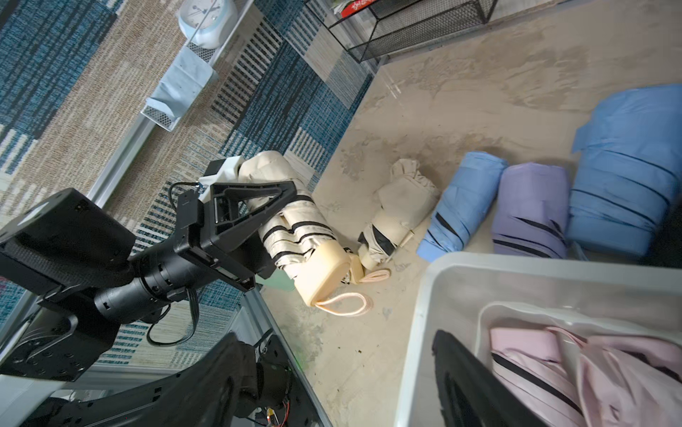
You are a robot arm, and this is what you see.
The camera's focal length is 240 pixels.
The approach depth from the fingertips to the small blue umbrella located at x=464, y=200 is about 23.6 centimeters.
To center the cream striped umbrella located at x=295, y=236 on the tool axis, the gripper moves 3.7 centimeters left and 2.2 centimeters down.
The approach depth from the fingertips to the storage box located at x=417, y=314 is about 8.0 centimeters.
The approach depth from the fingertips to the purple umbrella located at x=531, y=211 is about 17.6 centimeters.
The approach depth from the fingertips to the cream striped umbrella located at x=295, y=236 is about 11.2 centimeters.
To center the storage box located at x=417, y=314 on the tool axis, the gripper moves 6.5 centimeters right and 7.2 centimeters down.
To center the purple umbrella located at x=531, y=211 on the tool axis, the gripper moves 21.3 centimeters right and 3.0 centimeters down.
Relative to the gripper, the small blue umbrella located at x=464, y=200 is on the right.
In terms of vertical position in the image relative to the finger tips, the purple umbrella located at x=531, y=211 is further up.
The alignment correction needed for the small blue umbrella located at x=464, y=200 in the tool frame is 17.1 centimeters right and 4.4 centimeters down.
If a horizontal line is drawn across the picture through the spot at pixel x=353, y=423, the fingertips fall above it.
